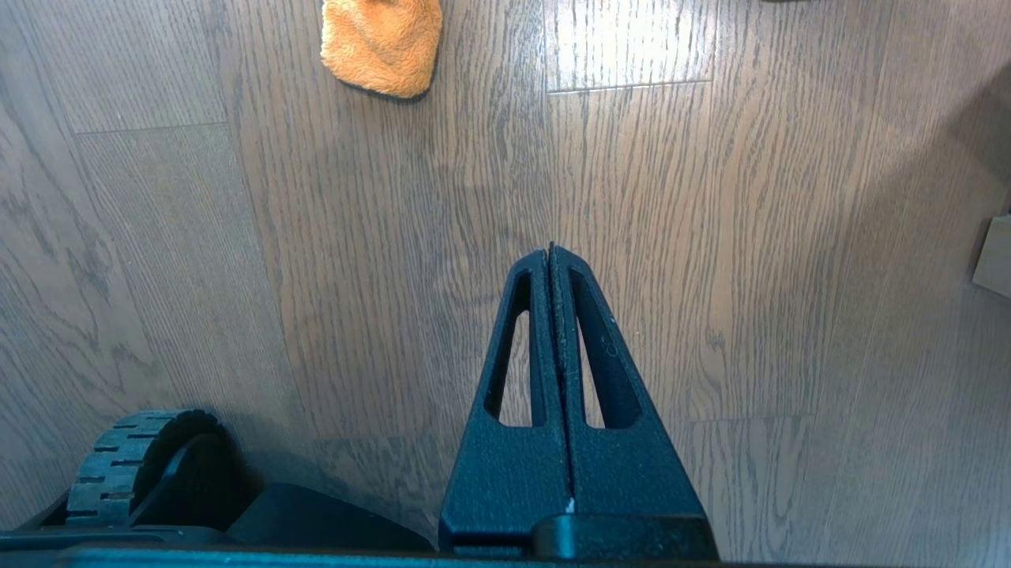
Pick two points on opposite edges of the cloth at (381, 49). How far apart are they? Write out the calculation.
True span ≈ 8.6 cm
Edges: (321, 49), (436, 49)
Apparent span = 436 − 321 = 115 px
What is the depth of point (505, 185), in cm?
41.3
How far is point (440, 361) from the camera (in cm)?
47.3
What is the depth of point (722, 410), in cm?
49.3
